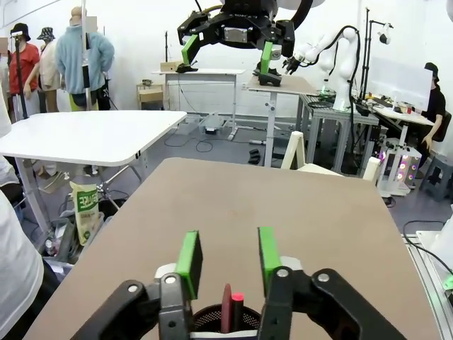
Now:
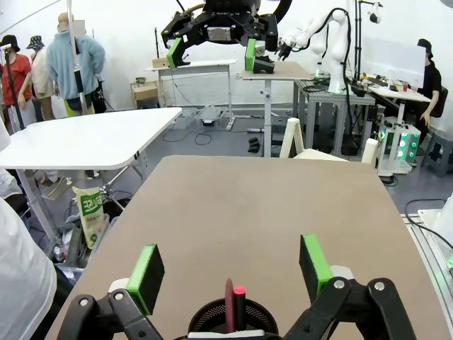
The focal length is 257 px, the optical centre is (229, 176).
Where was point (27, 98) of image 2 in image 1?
[33, 88]
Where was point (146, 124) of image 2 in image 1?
[149, 124]
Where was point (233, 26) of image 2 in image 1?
[251, 28]
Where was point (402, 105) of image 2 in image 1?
[405, 127]
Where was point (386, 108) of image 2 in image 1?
[389, 129]
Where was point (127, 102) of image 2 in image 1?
[132, 103]
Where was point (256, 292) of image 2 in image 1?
[251, 301]
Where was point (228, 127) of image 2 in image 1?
[230, 136]
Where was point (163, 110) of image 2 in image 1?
[168, 113]
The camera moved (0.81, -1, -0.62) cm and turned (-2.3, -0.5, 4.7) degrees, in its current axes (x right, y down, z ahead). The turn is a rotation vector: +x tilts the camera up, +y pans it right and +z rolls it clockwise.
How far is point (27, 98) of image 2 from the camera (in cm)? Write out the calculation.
Same point in image 1: (33, 88)
Lens distortion: too large to triangulate
Depth ~ 202.1 cm
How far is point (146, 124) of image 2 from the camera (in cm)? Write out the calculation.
Same point in image 1: (149, 124)
Lens distortion: too large to triangulate
Depth ~ 102.0 cm
